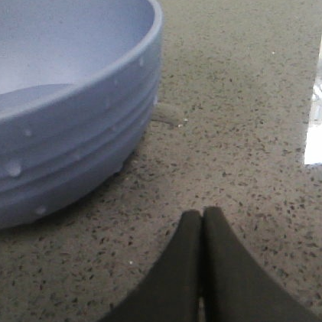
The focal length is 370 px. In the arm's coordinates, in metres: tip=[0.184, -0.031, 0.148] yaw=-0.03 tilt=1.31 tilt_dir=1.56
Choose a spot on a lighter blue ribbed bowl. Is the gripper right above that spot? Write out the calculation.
Lighter blue ribbed bowl: at (41, 106)
Where the gripper would land: (213, 291)
Error right in the picture ≈ -0.044 m
Error up in the picture ≈ 0.017 m
Picture right, in the arm's axes = (cos(yaw), sin(yaw)) = (cos(-0.03), sin(-0.03)) = (1.000, -0.030)
Picture up, in the arm's axes = (-sin(yaw), cos(yaw)) = (0.030, 1.000)
Move = error right × picture right + error up × picture up = -0.044 × (1.000, -0.030) + 0.017 × (0.030, 1.000) = (-0.043, 0.018) m
New position = tip + move = (0.184, -0.031) + (-0.043, 0.018) = (0.141, -0.013) m
Length of the move = √((-0.043)² + 0.018²) = 0.047 m
Lined up (within 0.02 m)? 0.047 ≥ 0.02, so no
